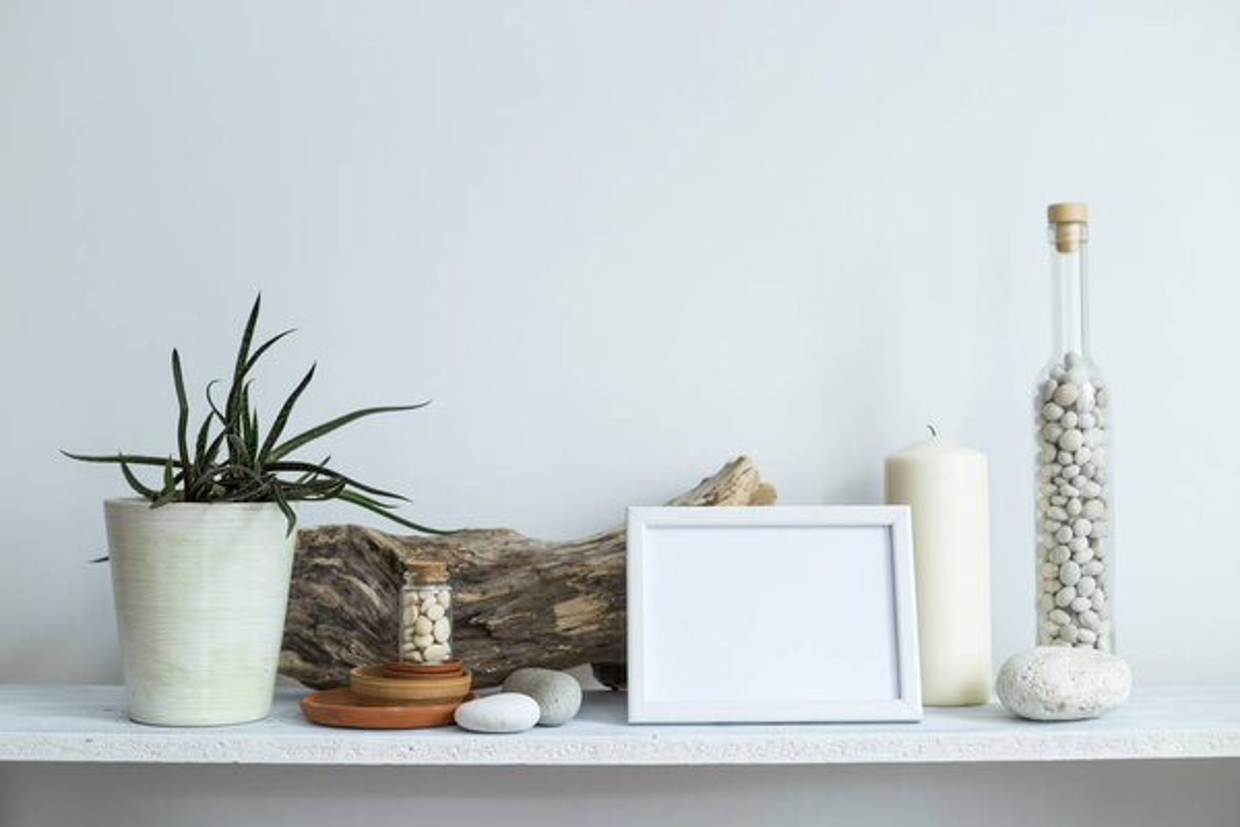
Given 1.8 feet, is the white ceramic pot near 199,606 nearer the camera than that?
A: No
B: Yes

A: No

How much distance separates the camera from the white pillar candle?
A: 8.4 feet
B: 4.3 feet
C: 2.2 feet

B: 4.3 feet

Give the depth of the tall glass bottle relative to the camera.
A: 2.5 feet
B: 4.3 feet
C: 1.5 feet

B: 4.3 feet

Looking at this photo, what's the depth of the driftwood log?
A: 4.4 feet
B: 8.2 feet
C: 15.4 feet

A: 4.4 feet

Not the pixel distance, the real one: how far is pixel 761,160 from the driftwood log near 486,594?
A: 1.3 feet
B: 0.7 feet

A: 1.3 feet

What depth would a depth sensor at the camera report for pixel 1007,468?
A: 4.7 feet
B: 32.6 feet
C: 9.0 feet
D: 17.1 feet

A: 4.7 feet

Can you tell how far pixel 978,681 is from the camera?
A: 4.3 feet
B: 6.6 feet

A: 4.3 feet

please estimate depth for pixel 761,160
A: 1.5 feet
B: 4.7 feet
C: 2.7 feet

B: 4.7 feet

